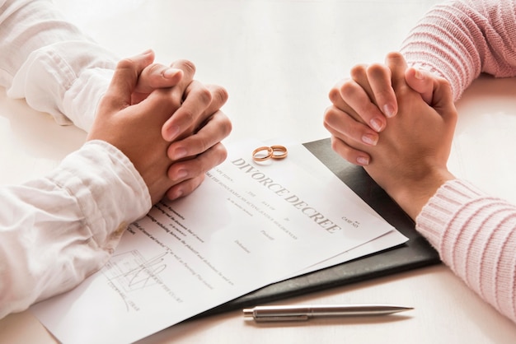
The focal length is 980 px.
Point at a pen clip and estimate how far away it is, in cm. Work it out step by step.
Position in the image: (281, 318)
Endpoints: (255, 319), (307, 317)
Span in the image = sqrt((307 - 255)^2 + (319 - 317)^2) = 52 px
Real span: about 4.2 cm
Depth = focal length * real span / span in the image = 980 * 4.2 / 52 = 79.2 cm
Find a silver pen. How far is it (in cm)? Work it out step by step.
Position in the image: (318, 311)
Endpoints: (244, 314), (412, 308)
Span in the image = sqrt((412 - 244)^2 + (314 - 308)^2) = 168 px
Real span: about 13.3 cm
Depth = focal length * real span / span in the image = 980 * 13.3 / 168 = 77.6 cm
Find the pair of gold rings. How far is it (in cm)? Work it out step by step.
Position in the image: (269, 153)
Endpoints: (252, 155), (287, 151)
Span in the image = sqrt((287 - 252)^2 + (155 - 151)^2) = 35 px
Real span: about 3.4 cm
Depth = focal length * real span / span in the image = 980 * 3.4 / 35 = 95.2 cm
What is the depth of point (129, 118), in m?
0.871
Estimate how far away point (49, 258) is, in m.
0.781
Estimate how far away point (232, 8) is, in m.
1.230
